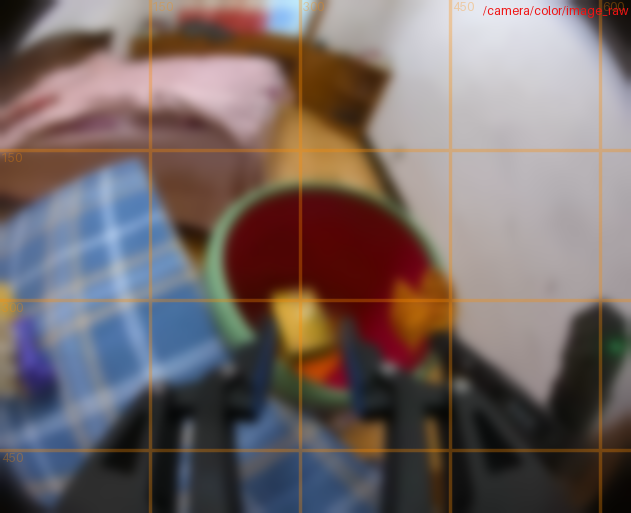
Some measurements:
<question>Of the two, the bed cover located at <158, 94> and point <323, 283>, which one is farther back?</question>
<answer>The bed cover located at <158, 94></answer>
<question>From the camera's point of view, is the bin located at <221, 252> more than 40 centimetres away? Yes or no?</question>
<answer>No</answer>
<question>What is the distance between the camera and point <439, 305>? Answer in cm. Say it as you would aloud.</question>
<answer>Seventeen centimetres</answer>
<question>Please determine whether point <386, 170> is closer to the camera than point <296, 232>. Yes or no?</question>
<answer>No</answer>
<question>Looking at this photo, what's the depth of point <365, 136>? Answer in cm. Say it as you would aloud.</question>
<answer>Two hundred six centimetres</answer>
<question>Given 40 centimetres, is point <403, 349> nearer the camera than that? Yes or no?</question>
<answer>Yes</answer>
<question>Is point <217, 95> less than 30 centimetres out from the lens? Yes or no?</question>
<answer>No</answer>
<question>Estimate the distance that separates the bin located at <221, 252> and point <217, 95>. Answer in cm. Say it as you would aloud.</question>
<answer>Sixty-three centimetres</answer>
